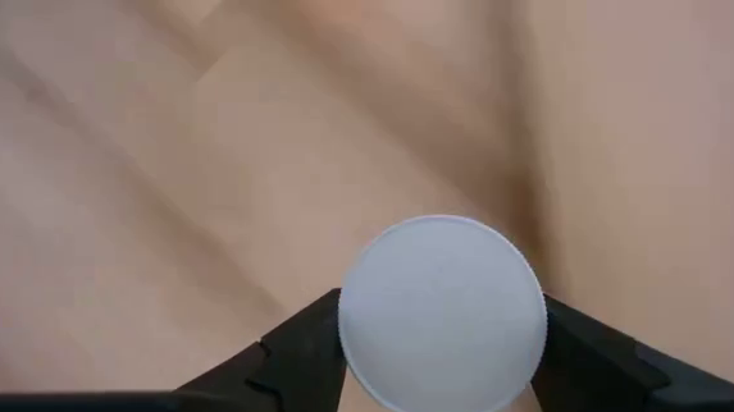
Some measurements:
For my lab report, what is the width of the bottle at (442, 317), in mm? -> About 45 millimetres.
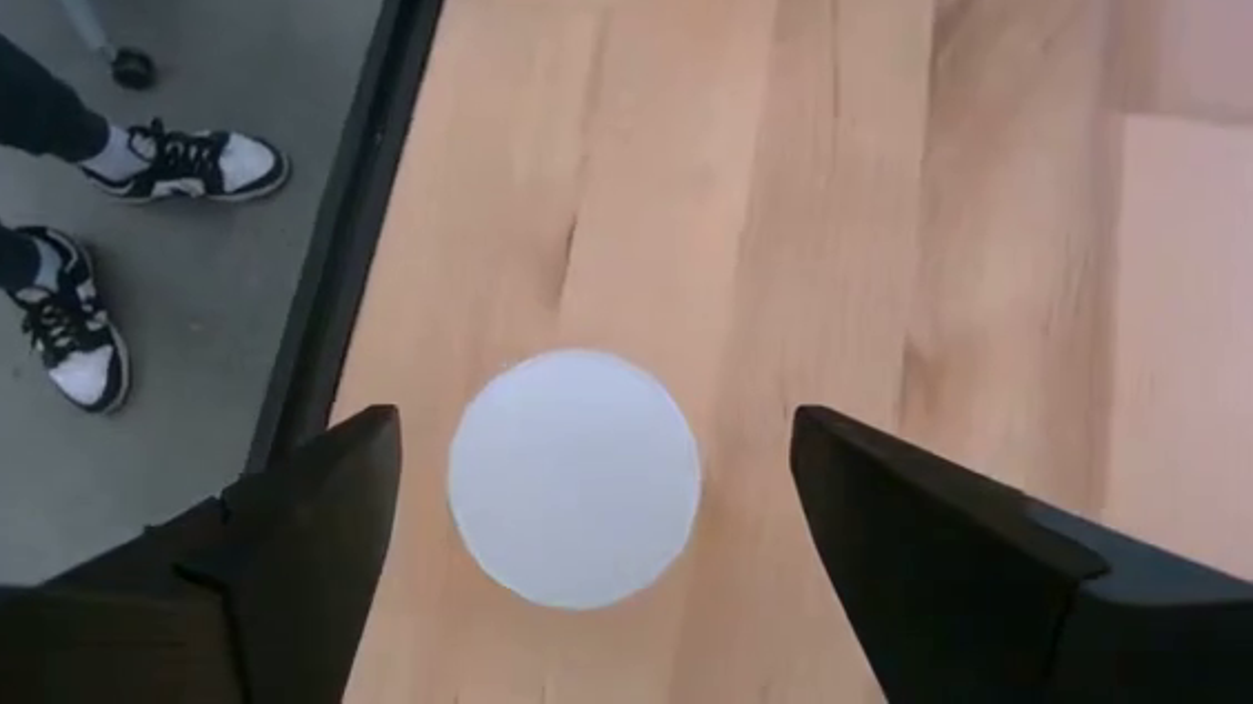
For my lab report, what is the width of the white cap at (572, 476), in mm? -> About 44 millimetres.
